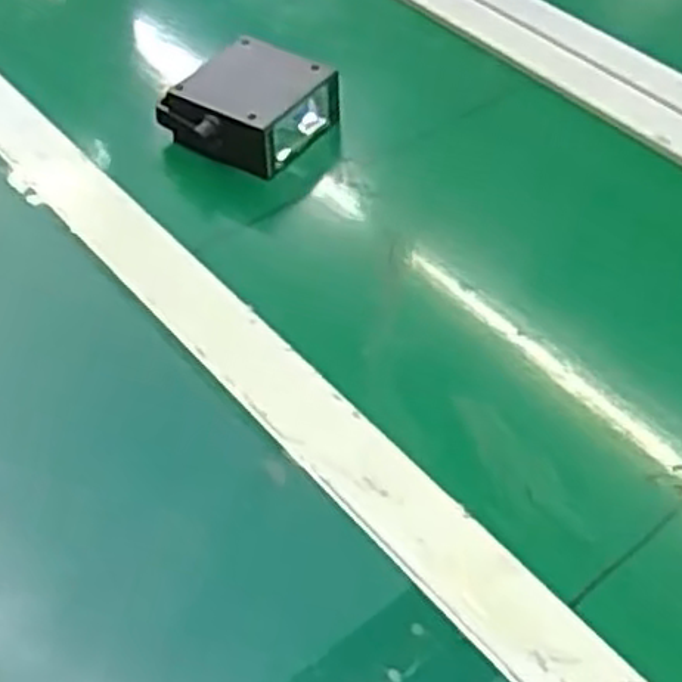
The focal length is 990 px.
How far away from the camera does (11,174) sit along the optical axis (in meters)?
0.641

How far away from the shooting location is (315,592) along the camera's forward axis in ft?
1.457

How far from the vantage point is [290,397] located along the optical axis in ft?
1.695

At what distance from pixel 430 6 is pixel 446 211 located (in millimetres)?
216

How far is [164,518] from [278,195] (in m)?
0.243

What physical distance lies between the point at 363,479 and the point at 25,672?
0.167m

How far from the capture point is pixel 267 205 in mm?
637

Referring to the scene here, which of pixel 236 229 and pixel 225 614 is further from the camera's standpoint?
pixel 236 229

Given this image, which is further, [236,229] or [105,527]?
[236,229]

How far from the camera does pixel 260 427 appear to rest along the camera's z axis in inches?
19.81

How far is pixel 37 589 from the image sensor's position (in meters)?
0.472

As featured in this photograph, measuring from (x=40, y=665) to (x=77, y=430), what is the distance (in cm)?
11.8

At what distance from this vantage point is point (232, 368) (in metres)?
0.530

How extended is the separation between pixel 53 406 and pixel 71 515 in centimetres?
6.3

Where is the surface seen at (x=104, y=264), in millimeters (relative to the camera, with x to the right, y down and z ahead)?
(-136, -45, 583)

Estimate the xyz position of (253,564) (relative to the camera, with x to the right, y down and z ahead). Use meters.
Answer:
(-0.039, 0.099, 0.459)

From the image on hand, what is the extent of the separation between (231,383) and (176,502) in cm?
7.0

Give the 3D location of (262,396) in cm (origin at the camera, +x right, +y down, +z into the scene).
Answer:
(-4.0, 2.7, 51.6)

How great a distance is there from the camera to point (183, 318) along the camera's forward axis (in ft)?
1.826

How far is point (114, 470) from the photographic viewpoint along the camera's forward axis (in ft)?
1.652
